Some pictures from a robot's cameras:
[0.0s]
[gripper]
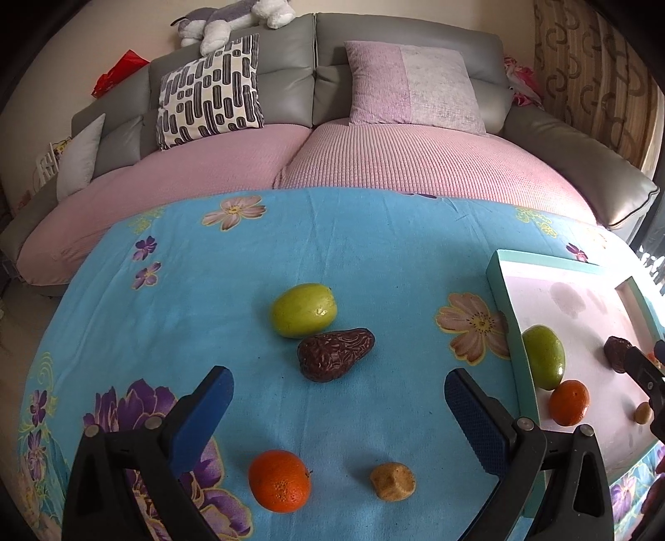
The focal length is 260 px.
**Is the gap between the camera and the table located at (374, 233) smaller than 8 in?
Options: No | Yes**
No

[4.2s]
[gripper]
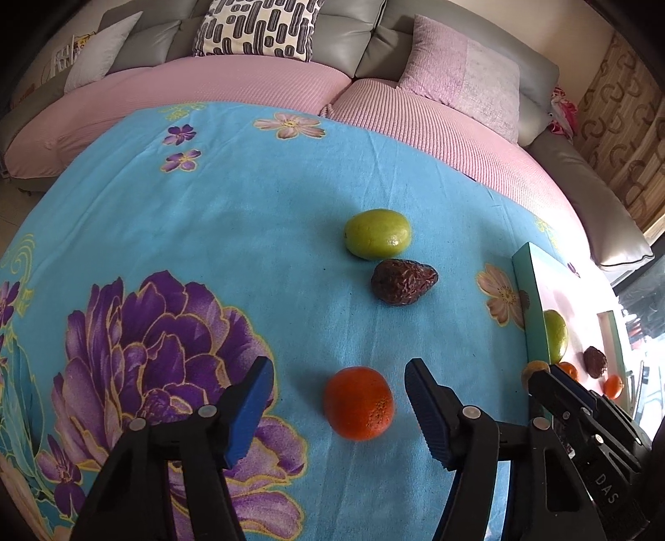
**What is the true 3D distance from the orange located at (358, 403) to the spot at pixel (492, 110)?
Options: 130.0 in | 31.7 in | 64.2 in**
31.7 in

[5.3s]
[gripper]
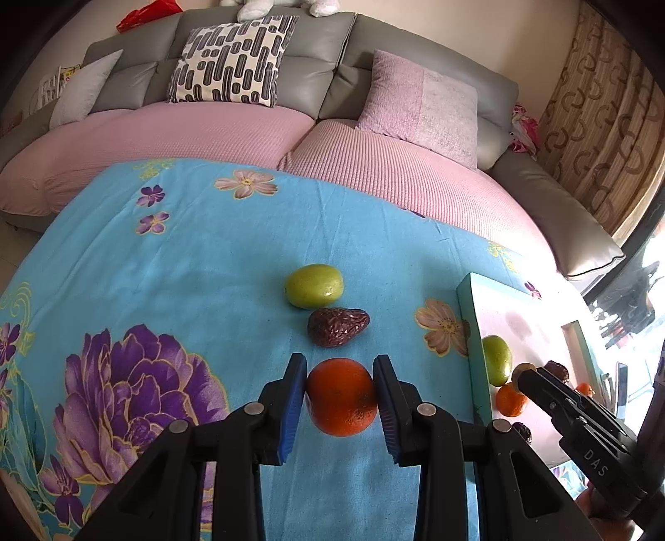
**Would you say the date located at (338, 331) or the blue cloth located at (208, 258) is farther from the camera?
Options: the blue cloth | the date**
the blue cloth

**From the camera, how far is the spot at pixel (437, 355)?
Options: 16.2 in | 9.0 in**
9.0 in

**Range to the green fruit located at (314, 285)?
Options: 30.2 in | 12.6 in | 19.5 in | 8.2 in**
8.2 in

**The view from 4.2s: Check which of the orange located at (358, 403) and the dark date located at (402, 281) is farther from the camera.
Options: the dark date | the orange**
the dark date

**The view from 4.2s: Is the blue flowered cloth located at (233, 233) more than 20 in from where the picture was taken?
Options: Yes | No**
No

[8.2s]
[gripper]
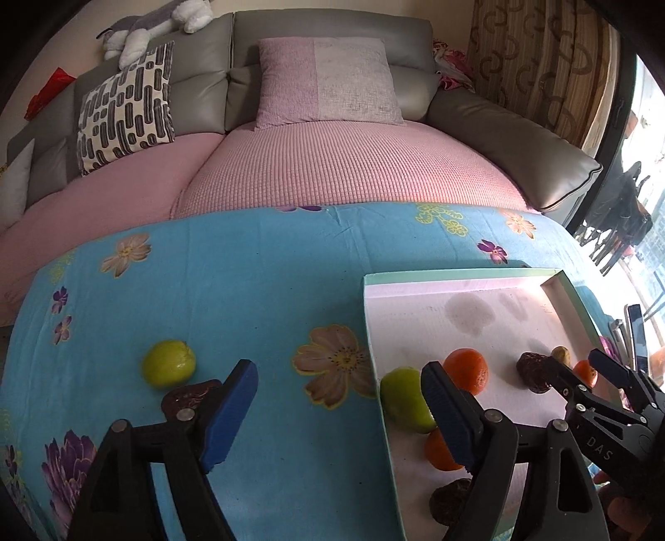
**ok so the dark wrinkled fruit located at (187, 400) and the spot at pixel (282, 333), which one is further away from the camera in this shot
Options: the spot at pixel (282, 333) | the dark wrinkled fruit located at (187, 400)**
the spot at pixel (282, 333)

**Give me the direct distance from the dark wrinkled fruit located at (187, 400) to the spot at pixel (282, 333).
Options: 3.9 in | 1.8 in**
3.9 in

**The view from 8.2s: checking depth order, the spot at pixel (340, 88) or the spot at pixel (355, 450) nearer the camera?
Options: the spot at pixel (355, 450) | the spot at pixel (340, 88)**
the spot at pixel (355, 450)

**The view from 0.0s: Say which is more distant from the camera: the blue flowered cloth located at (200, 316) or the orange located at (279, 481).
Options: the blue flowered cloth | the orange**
the blue flowered cloth

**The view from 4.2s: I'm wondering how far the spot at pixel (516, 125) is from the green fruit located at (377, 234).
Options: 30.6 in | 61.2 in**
30.6 in

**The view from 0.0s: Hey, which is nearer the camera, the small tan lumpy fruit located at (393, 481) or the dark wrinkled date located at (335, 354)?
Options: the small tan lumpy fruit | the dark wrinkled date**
the small tan lumpy fruit

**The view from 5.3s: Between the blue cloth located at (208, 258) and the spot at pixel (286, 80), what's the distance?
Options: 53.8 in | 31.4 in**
31.4 in

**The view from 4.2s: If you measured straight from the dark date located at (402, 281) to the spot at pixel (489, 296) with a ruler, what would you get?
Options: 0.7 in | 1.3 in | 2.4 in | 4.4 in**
4.4 in

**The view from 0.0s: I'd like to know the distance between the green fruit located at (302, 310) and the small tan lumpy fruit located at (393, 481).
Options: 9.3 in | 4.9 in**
4.9 in

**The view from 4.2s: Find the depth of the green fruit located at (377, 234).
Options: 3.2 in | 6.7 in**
6.7 in

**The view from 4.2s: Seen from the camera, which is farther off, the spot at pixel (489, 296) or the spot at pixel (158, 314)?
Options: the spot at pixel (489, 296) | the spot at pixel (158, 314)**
the spot at pixel (489, 296)

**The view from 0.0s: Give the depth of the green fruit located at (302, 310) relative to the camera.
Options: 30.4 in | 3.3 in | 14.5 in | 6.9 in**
6.9 in

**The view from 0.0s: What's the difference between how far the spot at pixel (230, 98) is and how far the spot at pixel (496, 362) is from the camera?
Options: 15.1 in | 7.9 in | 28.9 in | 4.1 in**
15.1 in

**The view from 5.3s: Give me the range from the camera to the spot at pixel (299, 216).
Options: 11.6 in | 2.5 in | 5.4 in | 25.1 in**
11.6 in

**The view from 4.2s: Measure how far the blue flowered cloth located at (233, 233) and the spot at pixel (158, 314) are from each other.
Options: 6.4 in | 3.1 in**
3.1 in

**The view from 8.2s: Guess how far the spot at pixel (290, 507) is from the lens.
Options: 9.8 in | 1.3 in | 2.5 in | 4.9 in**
4.9 in

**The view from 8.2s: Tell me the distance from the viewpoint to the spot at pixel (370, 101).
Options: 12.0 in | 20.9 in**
20.9 in

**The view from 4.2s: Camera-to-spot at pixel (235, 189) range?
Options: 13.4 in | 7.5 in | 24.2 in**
7.5 in

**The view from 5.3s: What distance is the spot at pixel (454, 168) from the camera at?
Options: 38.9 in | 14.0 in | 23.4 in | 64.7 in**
23.4 in

